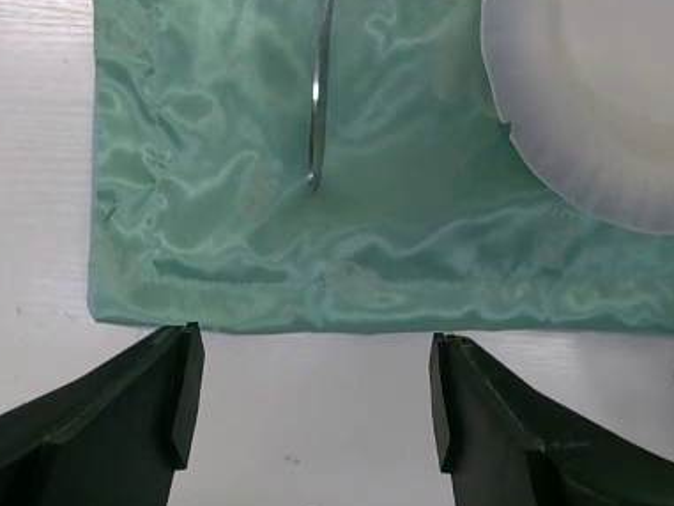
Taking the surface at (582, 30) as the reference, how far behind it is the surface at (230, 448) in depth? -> The surface at (230, 448) is 8.5 cm farther back.
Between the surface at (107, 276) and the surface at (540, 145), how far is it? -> The distance is about 22.1 cm.
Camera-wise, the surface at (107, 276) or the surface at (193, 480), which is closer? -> The surface at (107, 276) is closer to the camera.
